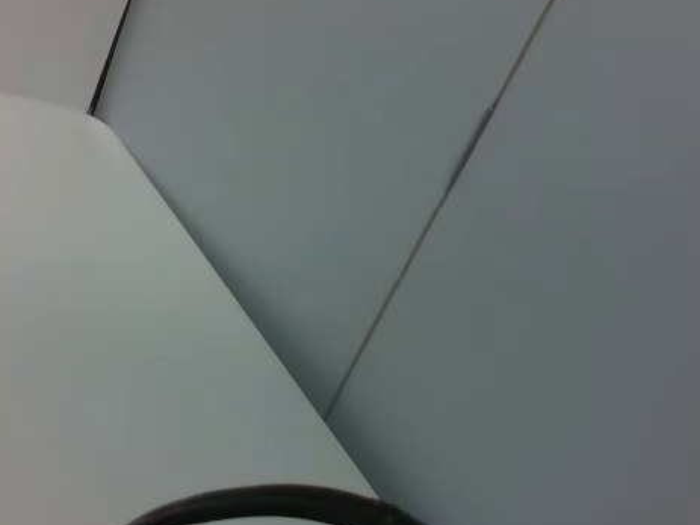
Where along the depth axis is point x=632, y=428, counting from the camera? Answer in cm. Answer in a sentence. Measured from the camera, point x=632, y=428 is 39.7 centimetres away.
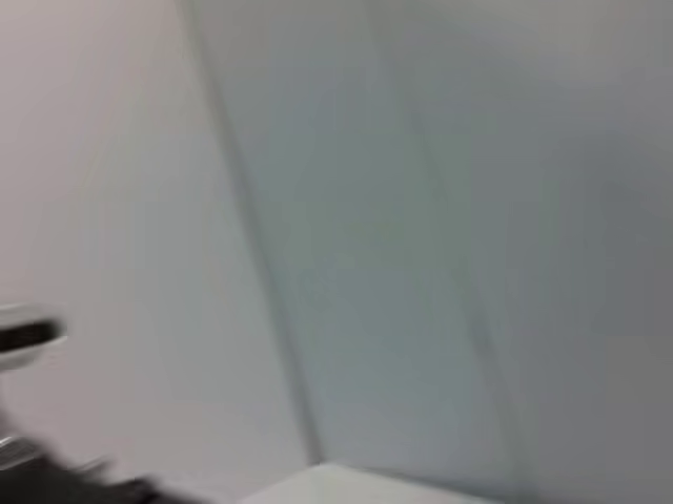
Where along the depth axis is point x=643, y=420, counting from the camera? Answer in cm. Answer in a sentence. Measured from the camera, point x=643, y=420 is 52.0 centimetres away.
